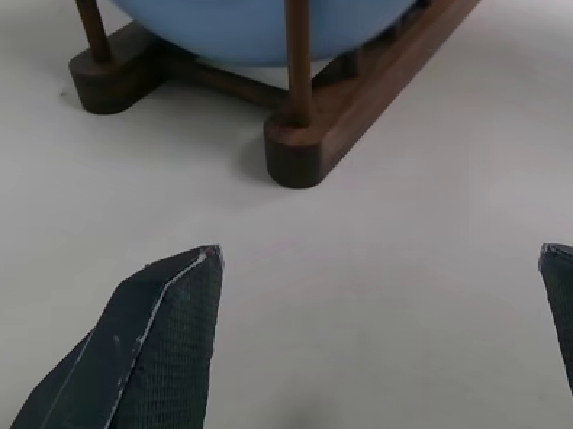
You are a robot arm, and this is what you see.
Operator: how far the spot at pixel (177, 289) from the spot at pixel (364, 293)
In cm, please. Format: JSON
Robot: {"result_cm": 9.1}
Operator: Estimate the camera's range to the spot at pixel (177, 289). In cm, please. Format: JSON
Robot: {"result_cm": 8.1}
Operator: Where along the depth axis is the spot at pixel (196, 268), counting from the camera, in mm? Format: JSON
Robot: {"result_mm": 90}
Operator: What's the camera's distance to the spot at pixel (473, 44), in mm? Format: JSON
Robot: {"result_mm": 273}
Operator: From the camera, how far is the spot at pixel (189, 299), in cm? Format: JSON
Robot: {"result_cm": 8.6}
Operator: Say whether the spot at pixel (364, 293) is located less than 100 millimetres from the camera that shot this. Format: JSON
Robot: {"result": false}
